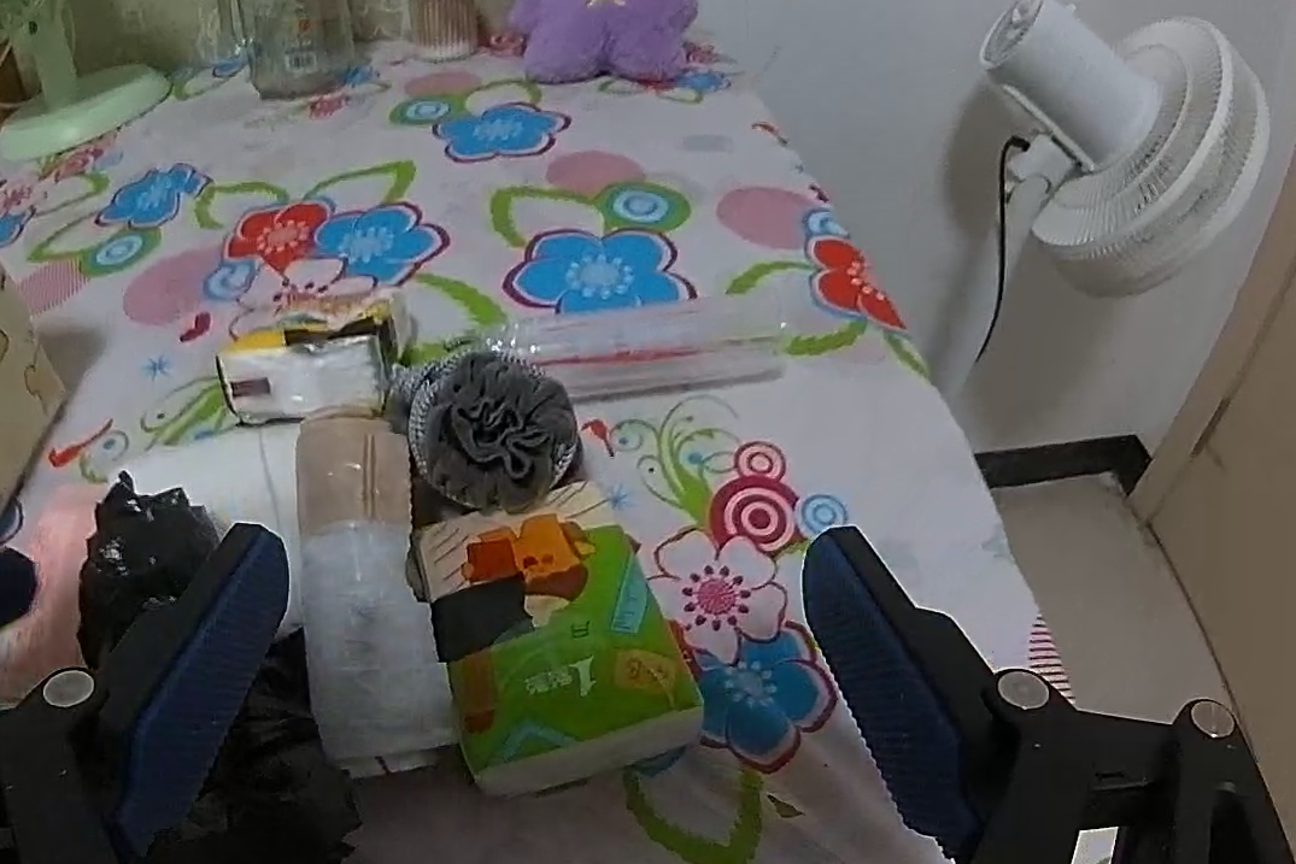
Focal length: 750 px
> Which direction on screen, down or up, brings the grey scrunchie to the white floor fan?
Up.
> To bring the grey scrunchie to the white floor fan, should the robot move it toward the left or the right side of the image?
Right.
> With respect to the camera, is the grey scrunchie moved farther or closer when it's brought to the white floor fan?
Farther.
